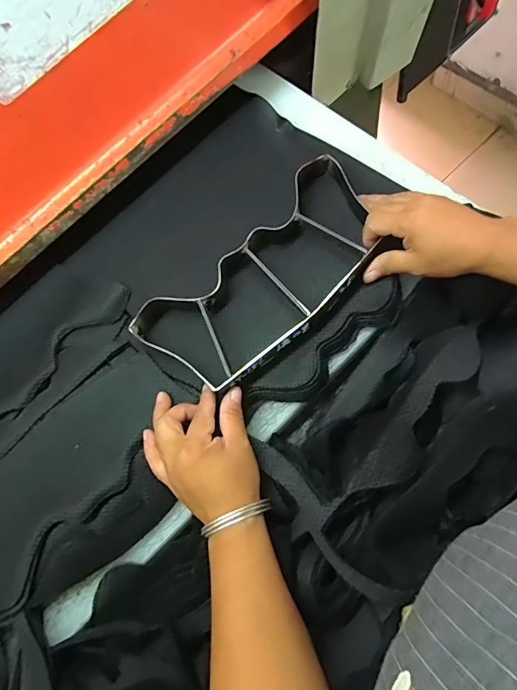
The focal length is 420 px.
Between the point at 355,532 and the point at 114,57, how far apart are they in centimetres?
51.3

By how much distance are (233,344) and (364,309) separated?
0.460 feet

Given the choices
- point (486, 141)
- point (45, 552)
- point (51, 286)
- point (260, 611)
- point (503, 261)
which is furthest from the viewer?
point (486, 141)

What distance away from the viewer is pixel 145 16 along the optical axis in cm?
39.8

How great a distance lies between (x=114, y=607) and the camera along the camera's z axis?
1.457 ft

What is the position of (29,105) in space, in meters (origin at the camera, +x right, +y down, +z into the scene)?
(-0.212, -0.223, 0.388)

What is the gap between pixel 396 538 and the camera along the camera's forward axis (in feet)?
1.14

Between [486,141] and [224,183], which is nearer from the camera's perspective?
[224,183]

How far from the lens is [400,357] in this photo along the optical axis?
43.4cm

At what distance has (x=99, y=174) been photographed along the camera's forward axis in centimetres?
46.4

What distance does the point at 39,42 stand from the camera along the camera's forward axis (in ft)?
1.16

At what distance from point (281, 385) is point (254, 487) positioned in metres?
0.10

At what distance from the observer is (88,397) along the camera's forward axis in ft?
1.50

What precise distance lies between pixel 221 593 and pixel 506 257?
36.8 centimetres

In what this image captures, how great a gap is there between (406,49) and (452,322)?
0.43 metres

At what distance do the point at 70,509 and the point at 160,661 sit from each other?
0.514ft

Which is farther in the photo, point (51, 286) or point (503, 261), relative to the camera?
point (51, 286)

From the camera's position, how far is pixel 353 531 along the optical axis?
0.39 metres

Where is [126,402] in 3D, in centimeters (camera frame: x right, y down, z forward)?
(-13.8, 5.9, 44.9)

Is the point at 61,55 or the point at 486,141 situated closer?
the point at 61,55

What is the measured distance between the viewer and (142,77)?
440mm

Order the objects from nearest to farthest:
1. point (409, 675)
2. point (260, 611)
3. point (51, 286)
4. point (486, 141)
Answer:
1. point (409, 675)
2. point (260, 611)
3. point (51, 286)
4. point (486, 141)

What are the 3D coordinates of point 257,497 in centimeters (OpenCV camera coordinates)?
(0.0, 13.5, 37.9)
